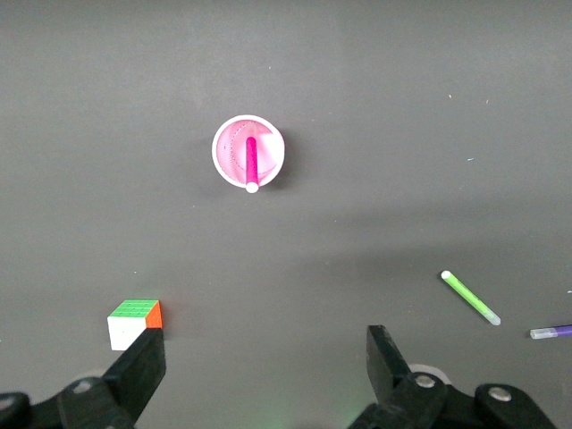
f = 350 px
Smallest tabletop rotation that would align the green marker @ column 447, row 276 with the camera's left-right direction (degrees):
42
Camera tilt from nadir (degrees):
14
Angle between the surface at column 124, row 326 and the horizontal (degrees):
3
